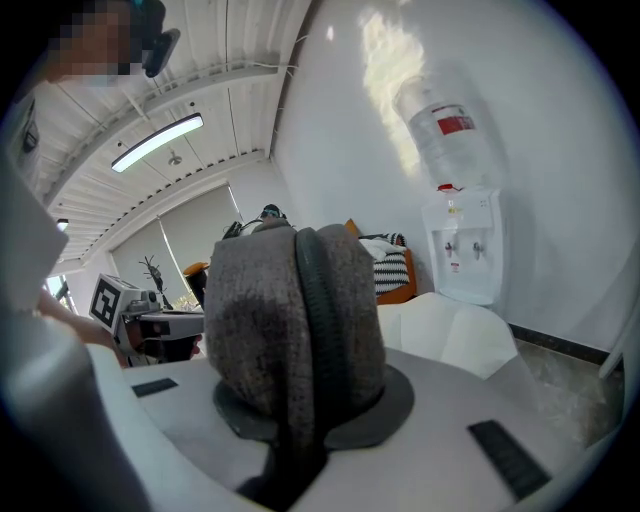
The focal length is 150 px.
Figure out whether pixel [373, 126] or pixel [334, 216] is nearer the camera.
Pixel [373, 126]
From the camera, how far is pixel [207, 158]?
2.02 m
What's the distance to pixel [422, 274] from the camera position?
0.99 m
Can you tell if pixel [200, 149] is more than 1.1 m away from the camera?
Yes
